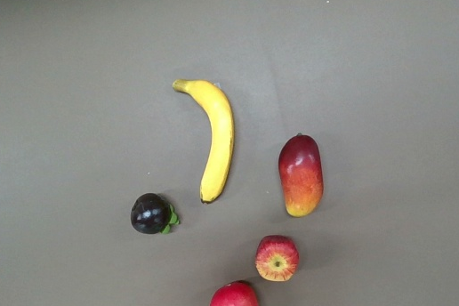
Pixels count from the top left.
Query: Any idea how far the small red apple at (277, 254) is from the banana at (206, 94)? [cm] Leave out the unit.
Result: 25.7
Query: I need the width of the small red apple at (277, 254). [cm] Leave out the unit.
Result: 6.3
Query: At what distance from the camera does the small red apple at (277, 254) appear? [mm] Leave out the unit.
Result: 505
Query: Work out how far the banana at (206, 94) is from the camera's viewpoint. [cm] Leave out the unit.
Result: 50.6
